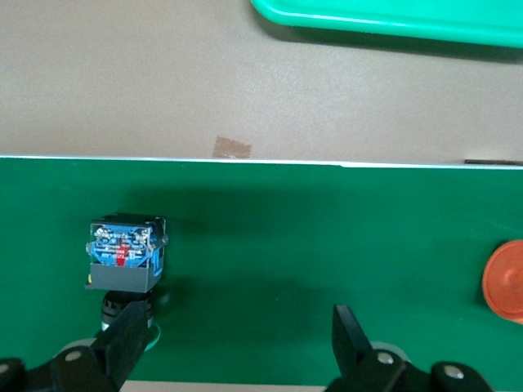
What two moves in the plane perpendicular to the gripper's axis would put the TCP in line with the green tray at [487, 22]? It's 18.0 cm right and 18.2 cm up in the gripper's frame.
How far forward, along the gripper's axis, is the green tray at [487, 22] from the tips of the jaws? That'd be 9.2 cm.
